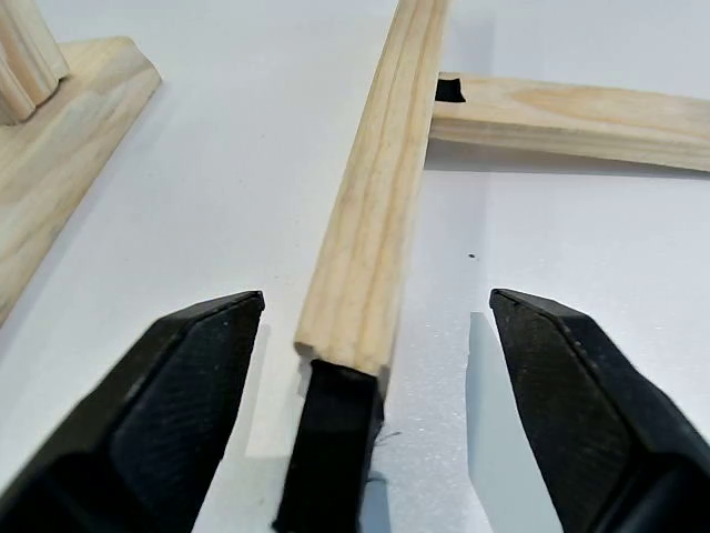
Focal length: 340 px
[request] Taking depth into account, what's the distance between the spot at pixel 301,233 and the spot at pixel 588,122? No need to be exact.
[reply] 13 cm
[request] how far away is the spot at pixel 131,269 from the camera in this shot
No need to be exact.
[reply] 14 cm
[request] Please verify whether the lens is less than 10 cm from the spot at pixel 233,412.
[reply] Yes
